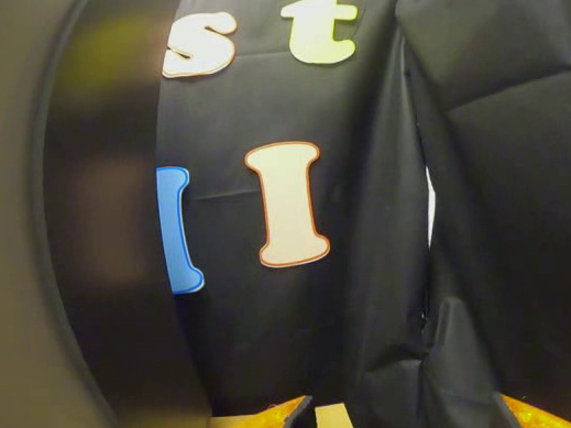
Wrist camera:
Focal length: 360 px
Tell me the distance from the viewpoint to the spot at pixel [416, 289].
73.4 cm
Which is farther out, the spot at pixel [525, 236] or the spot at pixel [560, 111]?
the spot at pixel [525, 236]
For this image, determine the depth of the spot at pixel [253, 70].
77.9 cm
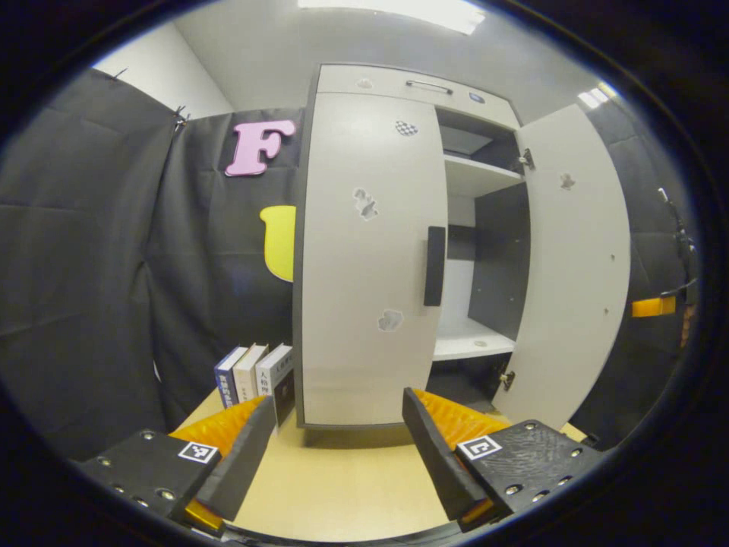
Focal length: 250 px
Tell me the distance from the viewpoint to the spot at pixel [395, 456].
44.9 cm
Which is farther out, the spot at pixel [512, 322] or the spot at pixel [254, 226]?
the spot at pixel [254, 226]
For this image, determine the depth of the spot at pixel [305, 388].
43.1 cm
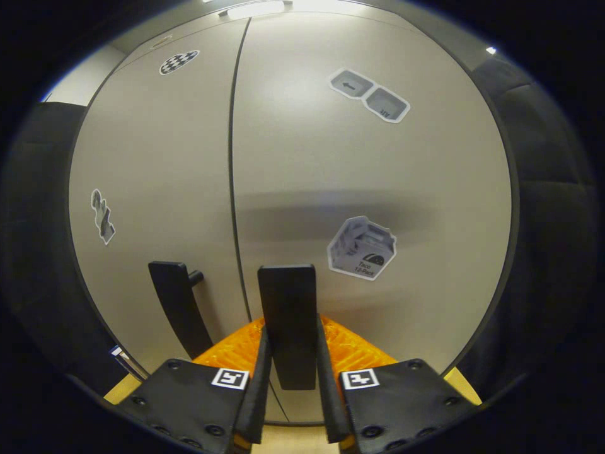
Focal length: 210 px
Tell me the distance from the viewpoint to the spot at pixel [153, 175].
12.2 cm
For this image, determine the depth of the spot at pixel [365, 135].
11.6 cm
